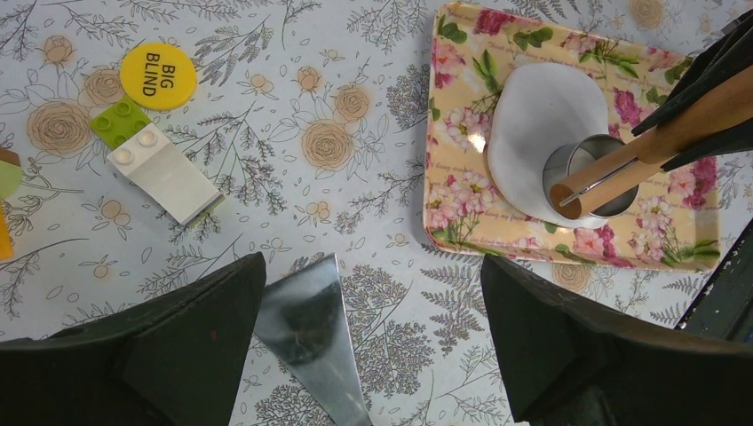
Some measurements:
Would shifting the gripper slightly leftward, as seen by the camera, bring it nearer to the wooden rolling pin? no
Suppose I mirror this picture across its vertical axis. Would the wooden rolling pin then appear on the left or right? left
